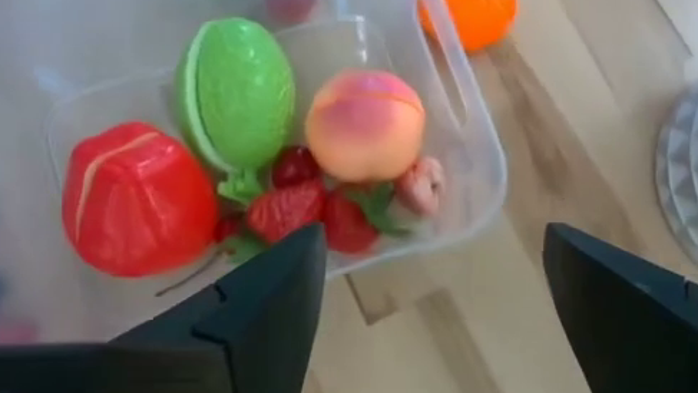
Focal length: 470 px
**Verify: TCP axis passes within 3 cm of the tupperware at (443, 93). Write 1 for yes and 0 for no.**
1

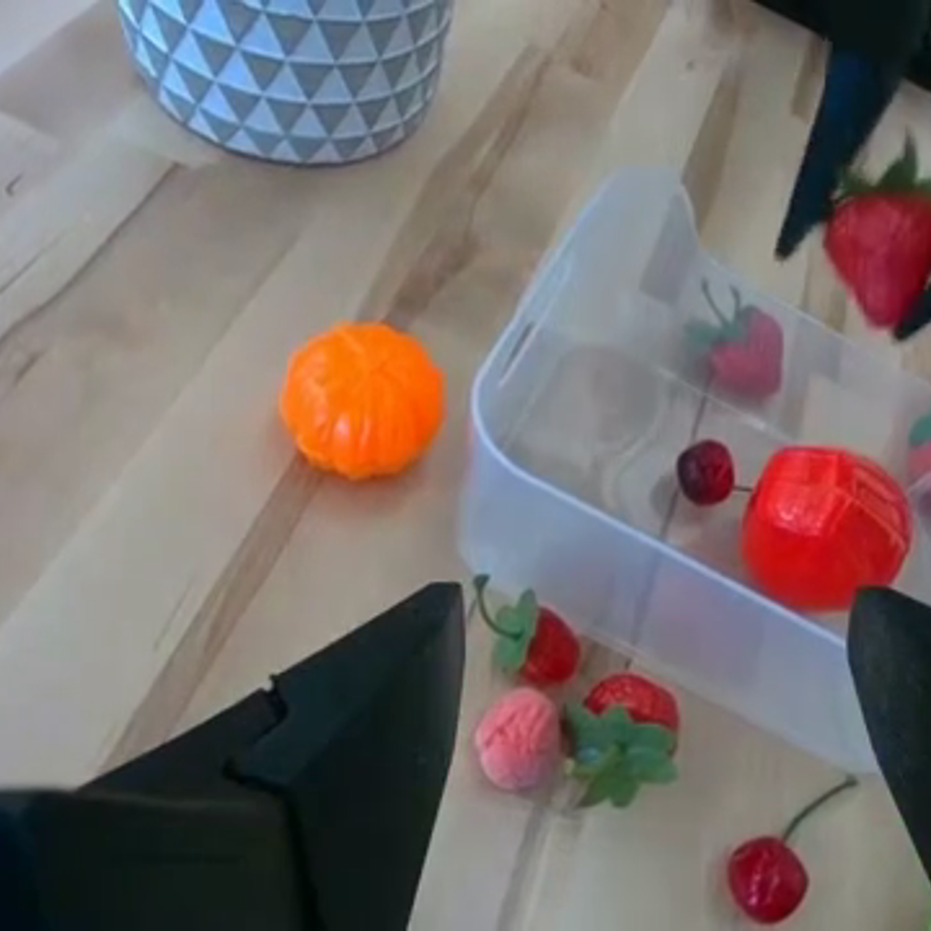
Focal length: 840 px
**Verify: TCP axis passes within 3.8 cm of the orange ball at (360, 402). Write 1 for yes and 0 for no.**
0

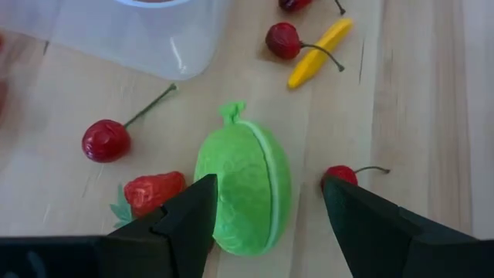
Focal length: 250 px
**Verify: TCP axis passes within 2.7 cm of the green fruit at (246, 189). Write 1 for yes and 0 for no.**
1

